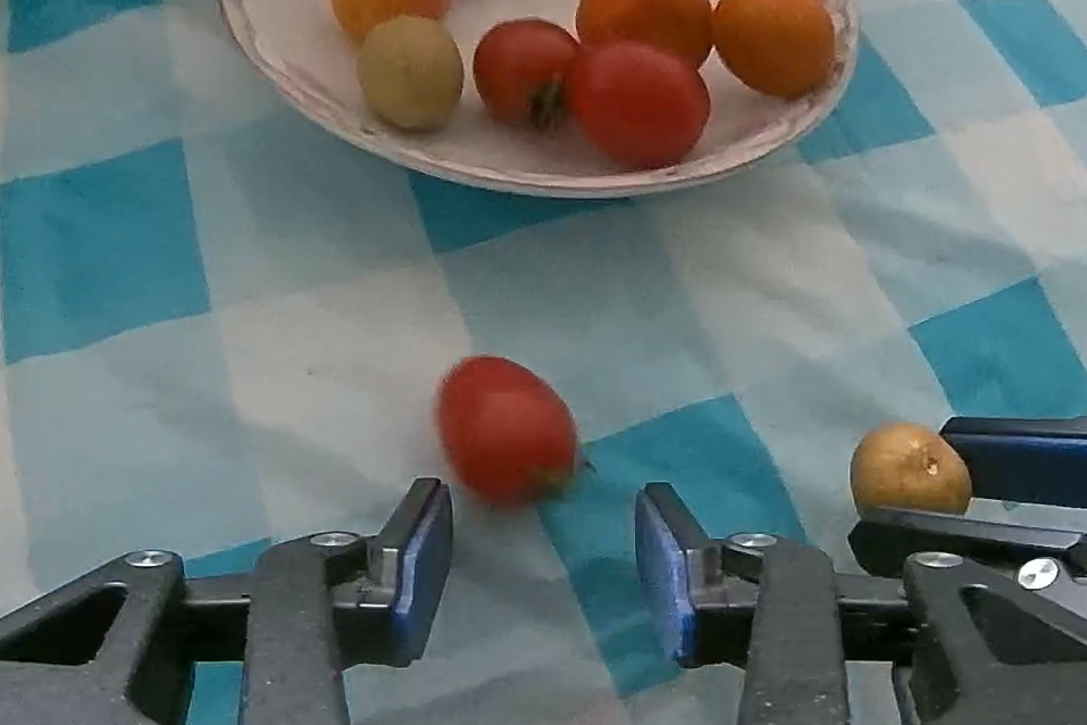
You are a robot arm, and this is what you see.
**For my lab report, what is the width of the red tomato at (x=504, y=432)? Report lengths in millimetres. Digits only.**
26

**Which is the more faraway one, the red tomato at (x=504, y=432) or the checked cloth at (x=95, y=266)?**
checked cloth

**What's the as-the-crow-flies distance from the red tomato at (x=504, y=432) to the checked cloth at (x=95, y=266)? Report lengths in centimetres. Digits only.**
11.4

